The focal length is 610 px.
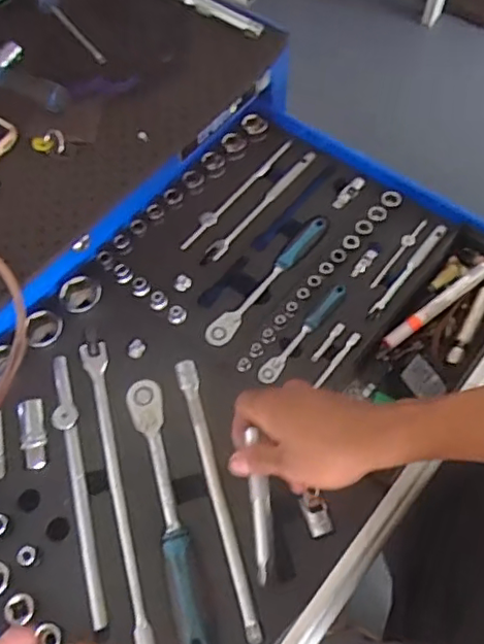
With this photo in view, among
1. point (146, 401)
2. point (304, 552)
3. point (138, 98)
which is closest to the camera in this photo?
point (304, 552)

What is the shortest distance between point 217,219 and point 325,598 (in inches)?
15.50

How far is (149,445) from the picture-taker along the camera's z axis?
0.551 m

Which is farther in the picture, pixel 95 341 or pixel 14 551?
pixel 95 341

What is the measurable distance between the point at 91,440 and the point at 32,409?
6.7 centimetres

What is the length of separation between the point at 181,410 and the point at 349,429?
19.5 centimetres

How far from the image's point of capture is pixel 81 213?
0.586 metres

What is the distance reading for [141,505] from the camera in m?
0.534

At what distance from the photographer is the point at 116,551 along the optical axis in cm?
51.7

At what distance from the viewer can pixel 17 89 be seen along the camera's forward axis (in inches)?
25.00

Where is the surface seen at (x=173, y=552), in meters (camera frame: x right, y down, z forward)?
(-0.057, 0.192, 0.504)

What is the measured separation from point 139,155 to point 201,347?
8.14 inches

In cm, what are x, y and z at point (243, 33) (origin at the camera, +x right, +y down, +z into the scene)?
(0.1, -33.3, 69.7)

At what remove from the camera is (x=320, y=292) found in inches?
24.27

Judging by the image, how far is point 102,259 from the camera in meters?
0.642

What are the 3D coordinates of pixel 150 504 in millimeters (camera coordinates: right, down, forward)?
(-81, 161, 533)

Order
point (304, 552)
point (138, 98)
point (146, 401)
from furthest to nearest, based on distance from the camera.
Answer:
point (138, 98) > point (146, 401) > point (304, 552)

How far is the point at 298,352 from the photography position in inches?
23.37

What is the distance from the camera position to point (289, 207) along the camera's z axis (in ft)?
2.216

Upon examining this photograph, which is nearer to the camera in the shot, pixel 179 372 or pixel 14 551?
pixel 14 551

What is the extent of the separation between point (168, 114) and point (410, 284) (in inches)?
12.13

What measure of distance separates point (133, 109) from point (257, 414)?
0.351 m

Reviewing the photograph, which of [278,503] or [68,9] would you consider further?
[68,9]
